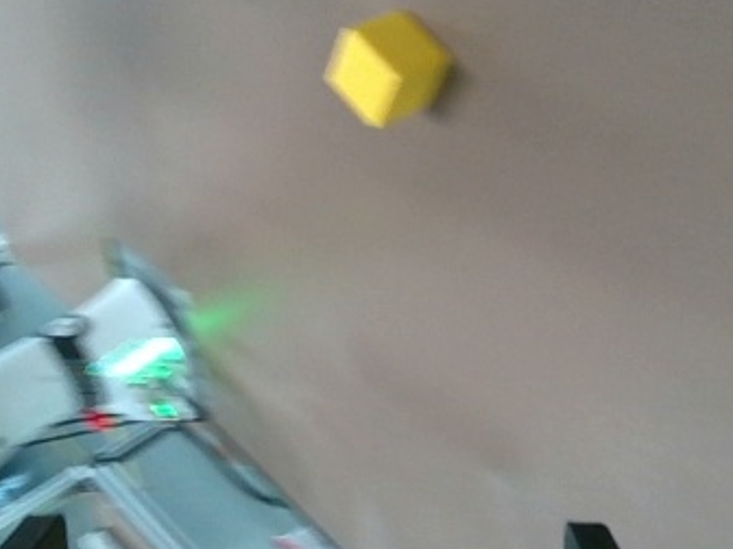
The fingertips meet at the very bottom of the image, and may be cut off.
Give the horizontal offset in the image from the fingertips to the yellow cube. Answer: right by 1.8cm
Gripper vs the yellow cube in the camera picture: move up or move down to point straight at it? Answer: up
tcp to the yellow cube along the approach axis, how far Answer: 37.8cm
